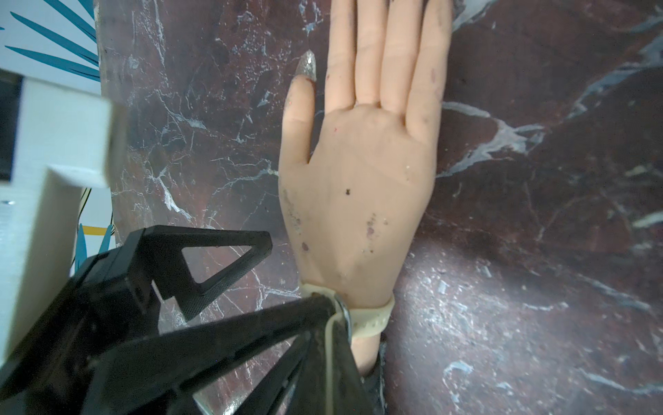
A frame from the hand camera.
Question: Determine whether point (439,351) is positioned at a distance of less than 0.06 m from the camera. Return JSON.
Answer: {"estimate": false}

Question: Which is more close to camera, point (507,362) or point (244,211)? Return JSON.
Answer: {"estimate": "point (507,362)"}

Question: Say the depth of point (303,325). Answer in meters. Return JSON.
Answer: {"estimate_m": 0.10}

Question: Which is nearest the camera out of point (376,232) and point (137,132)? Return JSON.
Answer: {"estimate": "point (376,232)"}

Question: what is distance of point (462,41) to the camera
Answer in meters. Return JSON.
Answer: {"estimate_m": 0.11}

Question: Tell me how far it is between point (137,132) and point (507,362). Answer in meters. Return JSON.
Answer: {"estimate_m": 0.45}

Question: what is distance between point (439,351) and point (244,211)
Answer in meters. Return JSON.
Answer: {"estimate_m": 0.18}

